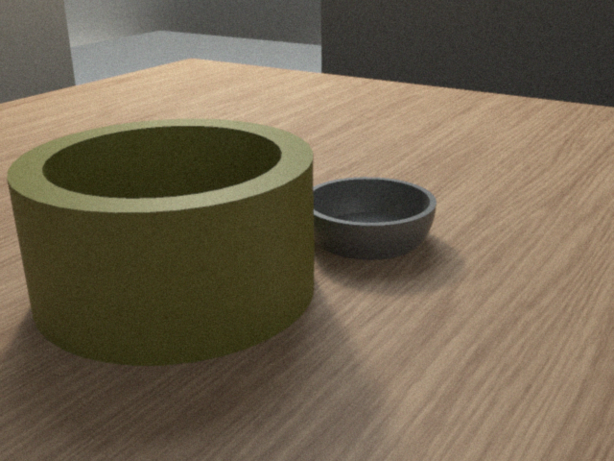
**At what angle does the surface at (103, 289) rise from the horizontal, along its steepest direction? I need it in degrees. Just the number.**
90

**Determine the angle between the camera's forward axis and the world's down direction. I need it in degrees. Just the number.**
67

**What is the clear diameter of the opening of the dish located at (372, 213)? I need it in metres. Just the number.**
0.048

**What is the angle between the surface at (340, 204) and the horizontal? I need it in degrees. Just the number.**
70

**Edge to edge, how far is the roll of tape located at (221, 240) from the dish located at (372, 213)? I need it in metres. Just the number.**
0.007

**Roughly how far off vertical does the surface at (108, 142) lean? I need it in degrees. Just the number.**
0

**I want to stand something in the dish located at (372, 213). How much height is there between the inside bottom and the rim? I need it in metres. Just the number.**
0.014

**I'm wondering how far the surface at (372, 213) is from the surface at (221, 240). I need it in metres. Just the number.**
0.120

